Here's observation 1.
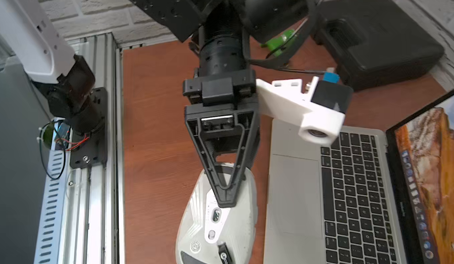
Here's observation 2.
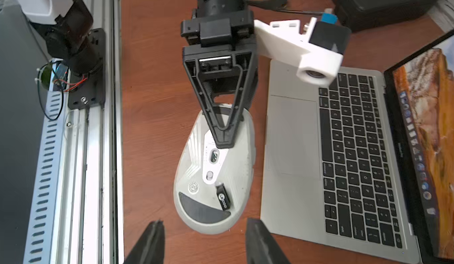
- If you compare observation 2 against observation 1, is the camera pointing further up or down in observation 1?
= up
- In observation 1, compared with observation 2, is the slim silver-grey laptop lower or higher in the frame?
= lower
